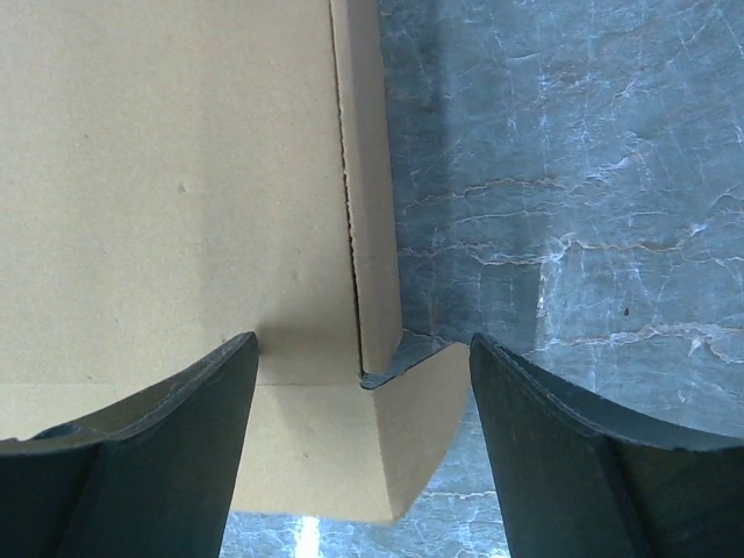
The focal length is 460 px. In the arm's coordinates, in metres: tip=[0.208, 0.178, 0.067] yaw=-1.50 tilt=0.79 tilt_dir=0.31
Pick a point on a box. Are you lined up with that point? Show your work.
Box: at (198, 191)
Spot straight below the gripper: (363, 343)
Offset right in the picture: about -0.056 m
Offset up in the picture: about 0.050 m
Picture right, in the arm's axes = (cos(yaw), sin(yaw)) = (cos(-1.50), sin(-1.50)) = (0.071, -0.997)
Picture up, in the arm's axes = (-sin(yaw), cos(yaw)) = (0.997, 0.071)
Move = offset right * picture right + offset up * picture up = -0.056 * (0.071, -0.997) + 0.050 * (0.997, 0.071) = (0.046, 0.059) m
Goal = tip + move = (0.208, 0.178) + (0.046, 0.059) = (0.254, 0.237) m
Length of the move = sqrt(0.046^2 + 0.059^2) = 0.075 m
Lined up (within 0.02 m)? 0.075 >= 0.02, so no
